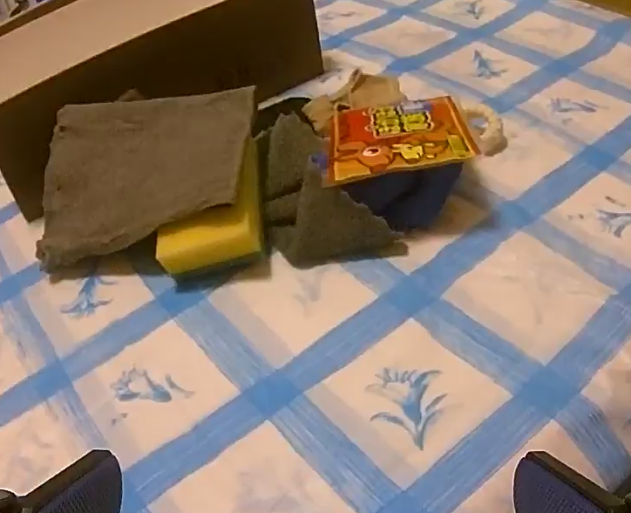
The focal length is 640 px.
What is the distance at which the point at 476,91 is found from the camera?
606mm

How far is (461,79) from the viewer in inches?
24.56

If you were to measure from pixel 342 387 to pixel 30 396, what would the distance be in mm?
214

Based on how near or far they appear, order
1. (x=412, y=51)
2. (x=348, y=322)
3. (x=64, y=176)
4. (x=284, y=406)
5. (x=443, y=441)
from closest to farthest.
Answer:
(x=443, y=441) → (x=284, y=406) → (x=348, y=322) → (x=64, y=176) → (x=412, y=51)

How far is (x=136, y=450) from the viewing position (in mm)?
368

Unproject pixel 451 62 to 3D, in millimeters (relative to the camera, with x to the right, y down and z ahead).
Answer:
(142, -205, 654)

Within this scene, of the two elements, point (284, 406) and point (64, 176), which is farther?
point (64, 176)

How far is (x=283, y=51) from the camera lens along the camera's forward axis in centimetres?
63.3

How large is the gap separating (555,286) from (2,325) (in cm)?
40.8

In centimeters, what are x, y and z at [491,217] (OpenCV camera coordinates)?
(12.9, -3.0, 46.9)

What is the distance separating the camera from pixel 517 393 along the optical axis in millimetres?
354

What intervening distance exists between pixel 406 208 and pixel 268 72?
25.9 cm

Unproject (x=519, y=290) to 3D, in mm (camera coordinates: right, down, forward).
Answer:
(133, 21, 412)

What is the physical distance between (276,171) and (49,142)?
0.700 feet

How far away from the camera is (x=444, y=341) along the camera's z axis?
1.289 feet

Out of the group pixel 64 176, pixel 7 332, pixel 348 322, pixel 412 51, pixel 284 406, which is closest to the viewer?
pixel 284 406

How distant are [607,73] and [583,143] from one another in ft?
0.46

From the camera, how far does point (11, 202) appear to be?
59.5 cm

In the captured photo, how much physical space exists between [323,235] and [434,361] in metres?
0.12

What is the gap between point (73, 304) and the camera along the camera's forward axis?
472 mm

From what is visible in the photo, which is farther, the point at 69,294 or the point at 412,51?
the point at 412,51

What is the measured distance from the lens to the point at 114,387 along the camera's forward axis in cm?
40.5

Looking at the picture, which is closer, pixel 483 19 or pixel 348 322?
pixel 348 322
